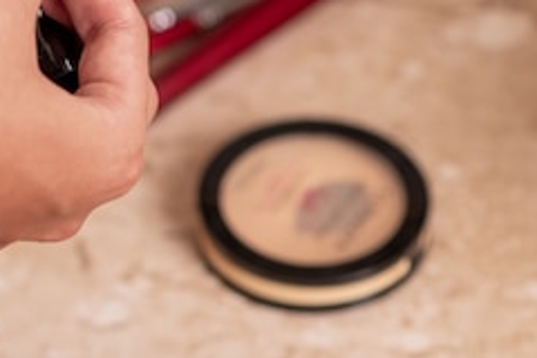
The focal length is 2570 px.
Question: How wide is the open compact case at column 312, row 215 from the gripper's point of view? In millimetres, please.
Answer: 66 mm.

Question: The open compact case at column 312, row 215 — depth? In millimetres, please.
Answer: 754 mm.

